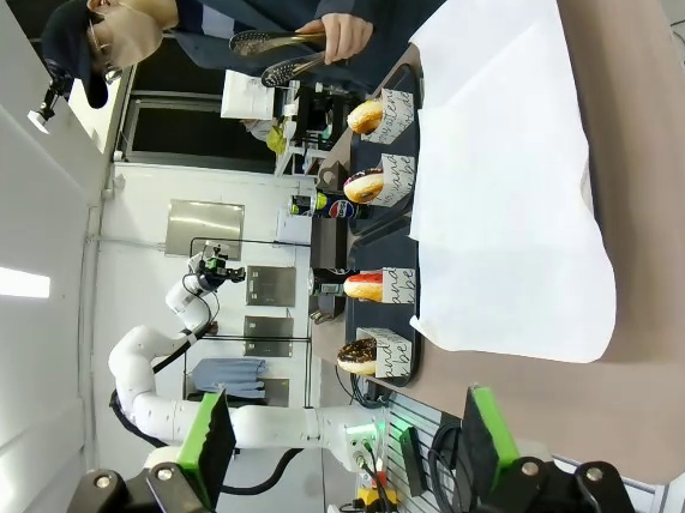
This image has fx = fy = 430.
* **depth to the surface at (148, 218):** 3.8 m
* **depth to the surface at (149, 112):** 3.9 m
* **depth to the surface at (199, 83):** 4.0 m
